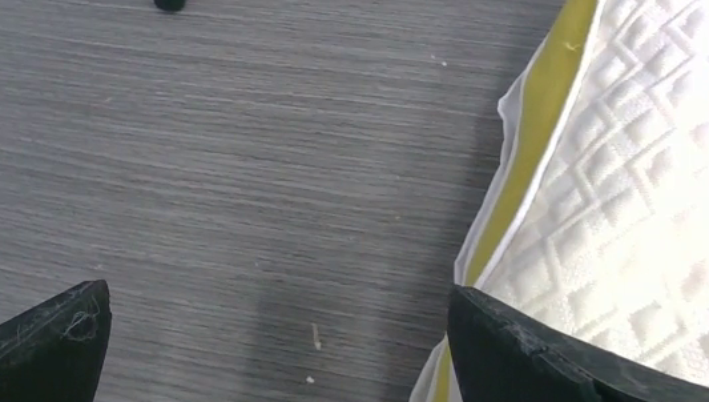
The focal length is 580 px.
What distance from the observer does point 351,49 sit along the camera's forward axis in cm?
28.9

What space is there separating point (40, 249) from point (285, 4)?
170 millimetres

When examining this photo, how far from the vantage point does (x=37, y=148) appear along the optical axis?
0.860 feet

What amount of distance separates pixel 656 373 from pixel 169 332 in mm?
189

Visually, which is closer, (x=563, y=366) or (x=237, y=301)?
(x=563, y=366)

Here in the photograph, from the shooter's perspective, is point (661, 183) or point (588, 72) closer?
point (661, 183)

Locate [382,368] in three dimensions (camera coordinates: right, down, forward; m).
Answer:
(0.011, 0.068, 0.232)

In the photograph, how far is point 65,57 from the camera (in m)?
0.282

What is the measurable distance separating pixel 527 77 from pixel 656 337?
0.112 m

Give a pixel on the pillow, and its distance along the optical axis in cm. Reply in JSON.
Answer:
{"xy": [708, 161], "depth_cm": 16.9}

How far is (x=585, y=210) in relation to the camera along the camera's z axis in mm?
167

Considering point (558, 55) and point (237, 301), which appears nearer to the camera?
point (558, 55)

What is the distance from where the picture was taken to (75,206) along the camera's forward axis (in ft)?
0.826

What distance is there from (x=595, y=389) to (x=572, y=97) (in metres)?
0.126

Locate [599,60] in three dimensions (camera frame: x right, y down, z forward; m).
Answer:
(0.076, -0.044, 0.193)

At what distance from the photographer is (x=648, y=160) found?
17.1 cm

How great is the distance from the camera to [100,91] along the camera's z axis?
10.83 inches

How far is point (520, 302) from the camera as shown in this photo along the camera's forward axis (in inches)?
6.26
